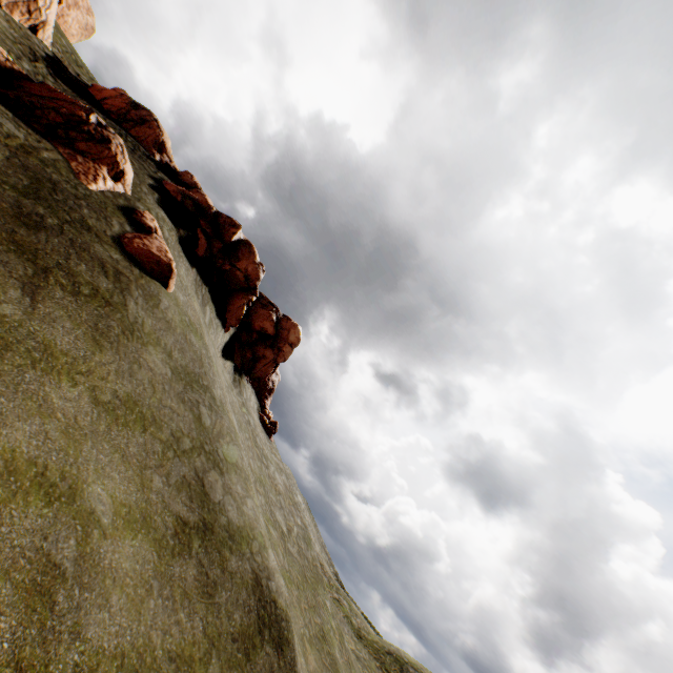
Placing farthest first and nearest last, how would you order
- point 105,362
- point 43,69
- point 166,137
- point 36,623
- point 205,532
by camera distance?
point 166,137
point 43,69
point 205,532
point 105,362
point 36,623

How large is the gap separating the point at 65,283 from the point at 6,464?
6122mm

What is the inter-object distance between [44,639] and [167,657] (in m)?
3.76

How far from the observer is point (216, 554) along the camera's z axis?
1201cm

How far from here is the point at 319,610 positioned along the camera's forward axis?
74.5 feet

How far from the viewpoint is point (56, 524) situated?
23.0 feet

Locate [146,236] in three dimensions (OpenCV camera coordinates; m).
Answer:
(-9.32, -4.93, 16.53)

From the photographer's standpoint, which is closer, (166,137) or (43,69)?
(43,69)

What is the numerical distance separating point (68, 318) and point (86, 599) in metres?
7.23

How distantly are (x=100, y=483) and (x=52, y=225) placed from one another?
343 inches

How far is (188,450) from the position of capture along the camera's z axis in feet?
44.2

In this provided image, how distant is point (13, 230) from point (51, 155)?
6.84 metres

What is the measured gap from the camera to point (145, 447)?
36.8ft

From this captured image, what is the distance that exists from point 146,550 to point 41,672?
367cm

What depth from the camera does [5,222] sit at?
385 inches

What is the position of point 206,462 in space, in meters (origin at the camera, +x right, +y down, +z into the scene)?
(-5.47, 5.29, 14.17)

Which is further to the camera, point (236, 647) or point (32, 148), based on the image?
point (32, 148)

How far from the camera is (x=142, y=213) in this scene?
56.6 feet

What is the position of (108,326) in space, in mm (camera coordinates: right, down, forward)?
(-7712, -338, 11398)

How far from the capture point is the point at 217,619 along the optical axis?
35.2 ft

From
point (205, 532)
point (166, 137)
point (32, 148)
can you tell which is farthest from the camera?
point (166, 137)

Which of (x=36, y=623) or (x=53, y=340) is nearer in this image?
(x=36, y=623)

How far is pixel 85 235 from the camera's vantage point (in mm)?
12672
